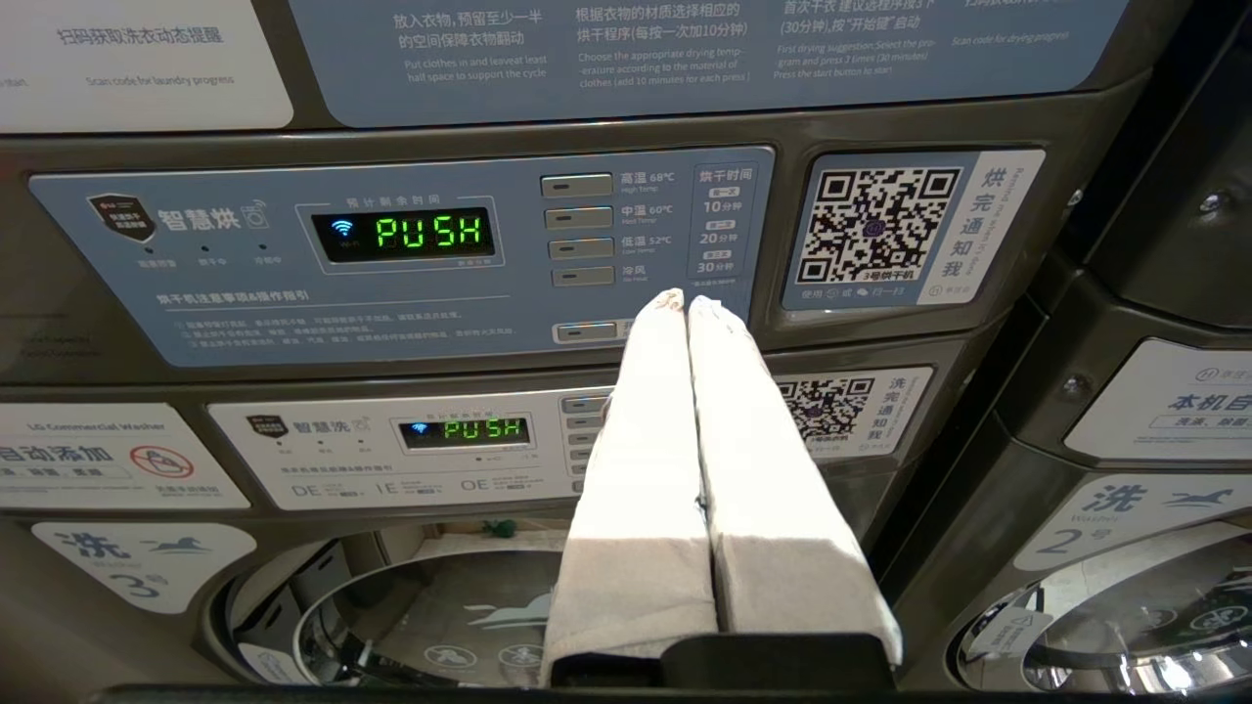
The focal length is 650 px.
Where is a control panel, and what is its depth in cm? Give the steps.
Position in the image: (391, 254)
Edge pixels: (98, 272), (758, 246)
Size in pixels = √((758 − 98)² + (272 − 246)²) = 661 px
Physical size ≈ 28.0 cm
Distance from the camera = focal length × physical size / size in pixels = 650 × 28.0 / 661 = 27.5 cm
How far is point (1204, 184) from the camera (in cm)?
31.1
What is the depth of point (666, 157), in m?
0.245
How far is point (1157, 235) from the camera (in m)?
0.336
